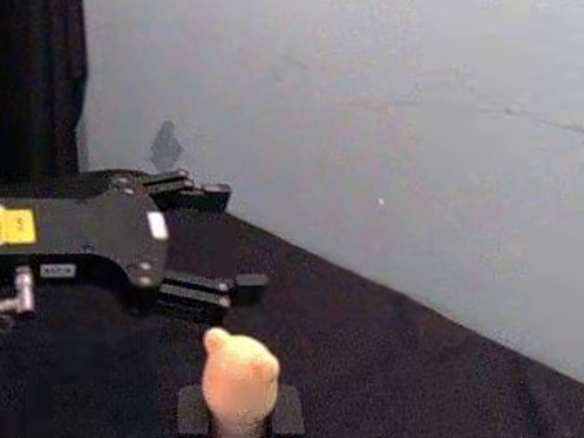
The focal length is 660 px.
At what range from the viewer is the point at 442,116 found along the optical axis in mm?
542

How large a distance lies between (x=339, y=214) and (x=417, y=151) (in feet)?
0.36

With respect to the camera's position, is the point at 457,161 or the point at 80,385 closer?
the point at 80,385

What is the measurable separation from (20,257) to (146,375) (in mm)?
164

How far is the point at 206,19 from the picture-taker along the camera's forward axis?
720 mm

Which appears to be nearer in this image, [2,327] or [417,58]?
[2,327]

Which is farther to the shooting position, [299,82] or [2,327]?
[299,82]

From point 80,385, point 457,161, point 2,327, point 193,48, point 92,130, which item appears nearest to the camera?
point 2,327

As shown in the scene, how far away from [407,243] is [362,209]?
0.06m

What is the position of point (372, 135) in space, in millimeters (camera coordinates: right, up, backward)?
(70, 75, -594)

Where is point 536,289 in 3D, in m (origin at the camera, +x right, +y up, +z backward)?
(0.182, -0.053, -0.518)

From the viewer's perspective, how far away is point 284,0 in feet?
2.08

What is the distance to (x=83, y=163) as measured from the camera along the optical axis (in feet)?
3.28

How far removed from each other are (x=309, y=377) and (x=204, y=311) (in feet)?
0.51

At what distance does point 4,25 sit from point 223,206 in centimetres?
67.4

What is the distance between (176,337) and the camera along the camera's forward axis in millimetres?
495

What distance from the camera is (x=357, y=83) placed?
59.3cm

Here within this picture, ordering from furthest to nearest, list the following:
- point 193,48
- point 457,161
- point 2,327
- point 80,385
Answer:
1. point 193,48
2. point 457,161
3. point 80,385
4. point 2,327

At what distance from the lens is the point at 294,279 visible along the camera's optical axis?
1.994 ft

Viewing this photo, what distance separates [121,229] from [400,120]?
0.994 ft

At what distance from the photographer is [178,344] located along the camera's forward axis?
48.8 centimetres

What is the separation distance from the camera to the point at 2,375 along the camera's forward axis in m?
0.43

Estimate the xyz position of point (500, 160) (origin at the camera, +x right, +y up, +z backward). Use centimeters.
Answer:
(15.6, 4.5, -51.5)
